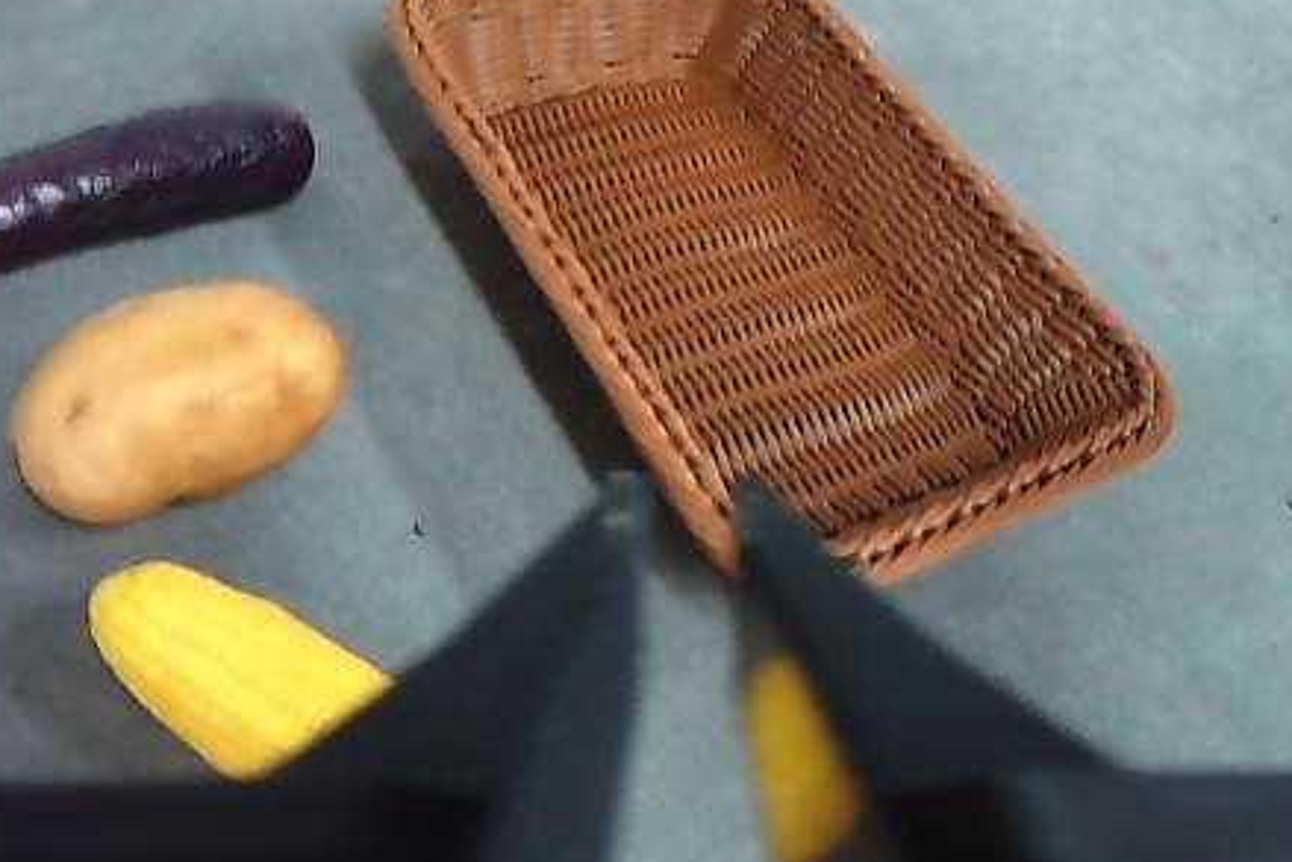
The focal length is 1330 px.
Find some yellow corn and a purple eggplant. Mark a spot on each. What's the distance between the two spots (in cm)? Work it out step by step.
Yellow corn: at (225, 666), depth ≈ 34.1 cm
Purple eggplant: at (77, 192), depth ≈ 44.3 cm
Difference in the image plane ≈ 15.0 cm
Depth difference = 44.3 - 34.1 = 10.2 cm
Straight-line distance = √(difference in the image plane² + depth difference²) = √(15.0² + 10.2²) = 18.1 cm
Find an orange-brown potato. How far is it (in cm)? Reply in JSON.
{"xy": [180, 401], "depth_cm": 37.5}
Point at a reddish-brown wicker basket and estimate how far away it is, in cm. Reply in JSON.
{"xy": [772, 230], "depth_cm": 55.5}
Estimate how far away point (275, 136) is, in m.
0.482
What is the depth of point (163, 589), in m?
0.355
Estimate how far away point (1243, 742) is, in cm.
45.5
